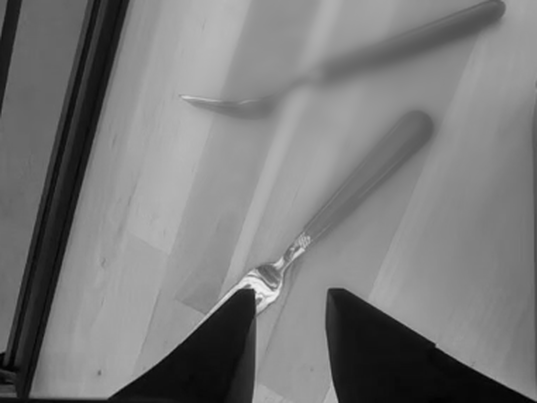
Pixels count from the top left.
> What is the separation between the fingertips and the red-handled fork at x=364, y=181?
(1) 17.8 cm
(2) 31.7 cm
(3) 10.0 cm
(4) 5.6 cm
1
